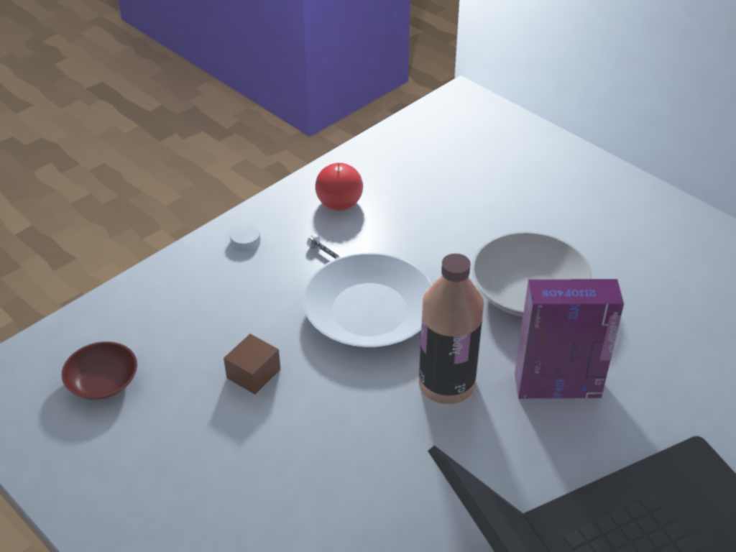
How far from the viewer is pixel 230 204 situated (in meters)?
2.422

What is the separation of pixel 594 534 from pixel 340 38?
171.9 centimetres

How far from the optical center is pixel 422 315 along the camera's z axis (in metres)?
1.110

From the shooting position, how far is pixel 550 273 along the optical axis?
1320 mm

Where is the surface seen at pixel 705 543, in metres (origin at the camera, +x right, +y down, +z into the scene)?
(0.337, 0.267, 1.028)

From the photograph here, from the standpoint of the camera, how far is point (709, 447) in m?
1.113

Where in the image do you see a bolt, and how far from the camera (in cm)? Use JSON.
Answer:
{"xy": [316, 243], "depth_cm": 135.3}

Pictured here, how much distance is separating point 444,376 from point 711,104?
1.755 ft

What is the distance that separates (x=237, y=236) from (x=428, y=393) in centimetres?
35.8

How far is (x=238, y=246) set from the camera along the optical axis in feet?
4.444

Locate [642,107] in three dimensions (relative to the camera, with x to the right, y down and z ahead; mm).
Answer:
(381, -234, 1429)

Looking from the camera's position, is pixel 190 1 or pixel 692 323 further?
pixel 190 1

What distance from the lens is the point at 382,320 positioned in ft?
4.144

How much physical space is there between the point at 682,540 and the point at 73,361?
69.8 centimetres

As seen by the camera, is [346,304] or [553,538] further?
[346,304]

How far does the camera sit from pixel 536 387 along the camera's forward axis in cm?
116.3

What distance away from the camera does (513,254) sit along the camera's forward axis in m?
1.332

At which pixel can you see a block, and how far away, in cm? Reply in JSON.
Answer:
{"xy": [252, 364], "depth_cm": 117.0}
